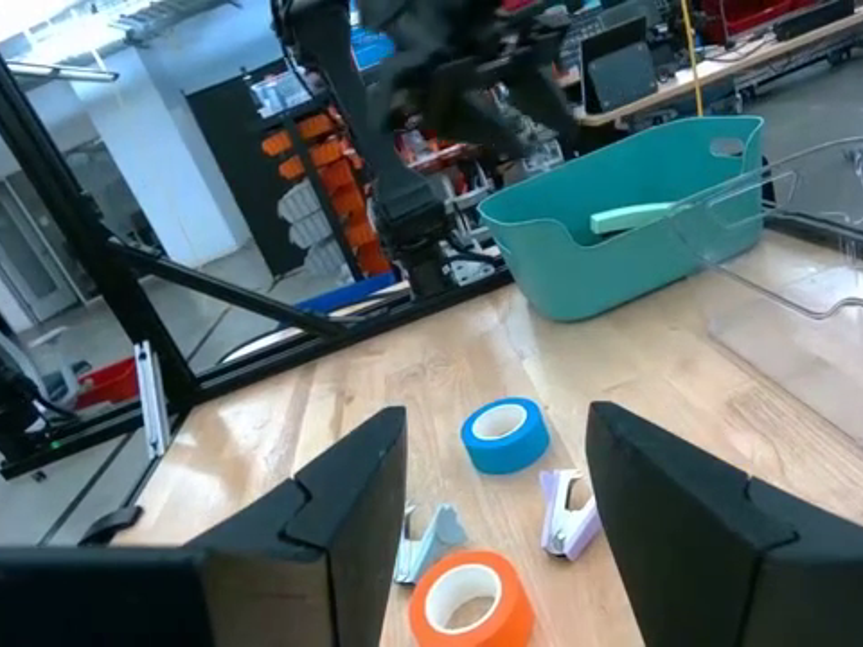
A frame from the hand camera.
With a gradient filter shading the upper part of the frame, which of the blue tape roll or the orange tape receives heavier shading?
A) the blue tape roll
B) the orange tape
A
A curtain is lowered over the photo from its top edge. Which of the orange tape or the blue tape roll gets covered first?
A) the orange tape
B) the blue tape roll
B
